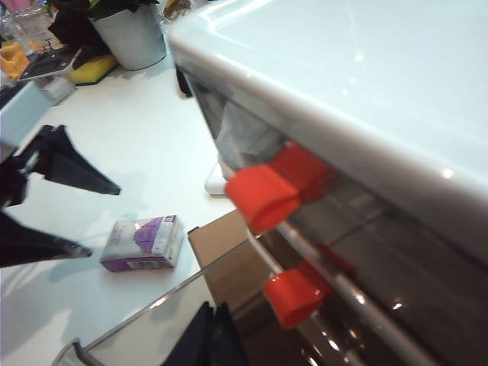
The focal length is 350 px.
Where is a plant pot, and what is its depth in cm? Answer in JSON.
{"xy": [133, 36], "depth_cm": 78.5}
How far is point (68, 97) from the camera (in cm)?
83.1
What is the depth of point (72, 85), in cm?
84.9
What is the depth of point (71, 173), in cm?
34.7
